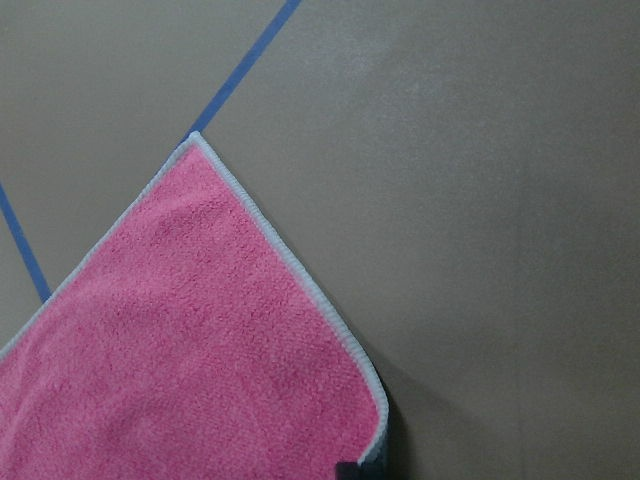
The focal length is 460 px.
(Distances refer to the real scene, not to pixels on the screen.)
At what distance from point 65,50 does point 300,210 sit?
295 millimetres

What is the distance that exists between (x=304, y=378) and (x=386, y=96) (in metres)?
0.14

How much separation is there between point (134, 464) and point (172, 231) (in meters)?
0.12

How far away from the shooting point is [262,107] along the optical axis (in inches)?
10.24

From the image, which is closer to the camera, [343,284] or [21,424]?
[343,284]

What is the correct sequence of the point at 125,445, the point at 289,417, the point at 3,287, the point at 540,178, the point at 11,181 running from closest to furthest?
the point at 540,178
the point at 289,417
the point at 125,445
the point at 3,287
the point at 11,181

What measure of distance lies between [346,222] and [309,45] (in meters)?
0.11

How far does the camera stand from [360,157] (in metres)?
0.22

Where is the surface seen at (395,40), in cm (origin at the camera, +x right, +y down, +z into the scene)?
(3.7, -9.8, 22.8)

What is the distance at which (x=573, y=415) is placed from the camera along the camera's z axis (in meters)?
0.16

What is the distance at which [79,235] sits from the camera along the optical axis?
313 millimetres

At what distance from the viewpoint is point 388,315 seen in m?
0.20

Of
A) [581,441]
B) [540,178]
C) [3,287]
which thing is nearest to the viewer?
[581,441]

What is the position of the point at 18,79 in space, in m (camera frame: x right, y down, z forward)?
(-0.273, -0.144, 0.415)

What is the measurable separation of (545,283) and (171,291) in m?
0.18

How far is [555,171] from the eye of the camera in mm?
178

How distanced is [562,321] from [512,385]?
0.03 m

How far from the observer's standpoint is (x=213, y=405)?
8.65 inches

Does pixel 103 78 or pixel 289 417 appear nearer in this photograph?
pixel 289 417

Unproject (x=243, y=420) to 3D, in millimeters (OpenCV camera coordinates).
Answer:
(-35, 83, 210)

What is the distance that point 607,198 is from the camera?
0.17 m

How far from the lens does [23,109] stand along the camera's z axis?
39.5cm
